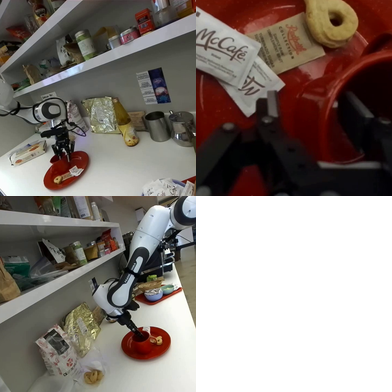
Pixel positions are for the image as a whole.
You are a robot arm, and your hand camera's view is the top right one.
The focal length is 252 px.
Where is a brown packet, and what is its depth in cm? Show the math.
Location: (288, 42)
Endpoints: (258, 55), (310, 34)
Apparent span = √((310 - 258)² + (55 - 34)²) = 56 px
True span ≈ 5.0 cm
Depth = focal length × true span / apparent span = 252 × 5.0 / 56 = 22.5 cm
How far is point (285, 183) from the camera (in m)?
0.09
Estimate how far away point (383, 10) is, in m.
0.22
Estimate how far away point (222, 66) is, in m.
0.22
